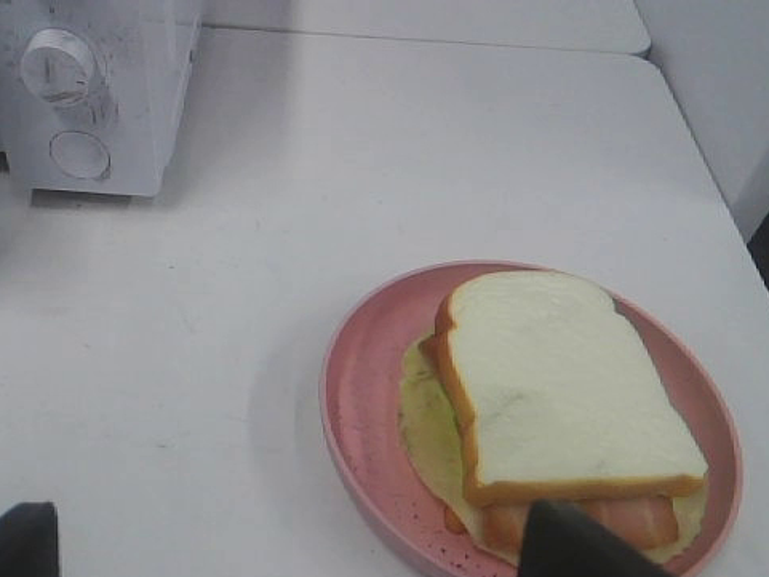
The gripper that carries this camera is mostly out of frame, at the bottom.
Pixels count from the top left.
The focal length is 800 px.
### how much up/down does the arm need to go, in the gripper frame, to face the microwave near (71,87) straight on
Up 2.1 inches.

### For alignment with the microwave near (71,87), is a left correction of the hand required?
Yes.

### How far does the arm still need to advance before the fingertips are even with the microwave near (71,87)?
~14.2 inches.

